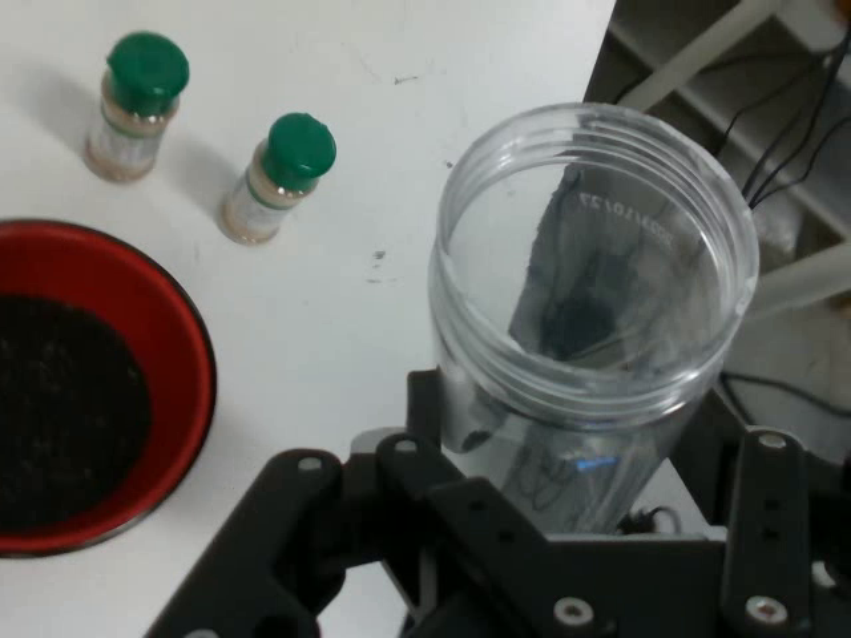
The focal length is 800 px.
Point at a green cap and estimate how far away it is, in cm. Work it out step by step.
Location: (149, 65)
Endpoints: (148, 32), (148, 116)
Apparent size = 116 - 32 = 84 px
Physical size ≈ 3.9 cm
Depth = focal length · physical size / apparent size = 800 · 3.9 / 84 = 37.1 cm
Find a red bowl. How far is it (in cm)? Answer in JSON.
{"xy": [81, 266], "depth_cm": 40.2}
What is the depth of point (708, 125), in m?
1.54
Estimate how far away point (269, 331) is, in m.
0.49
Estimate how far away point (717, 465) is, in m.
0.16
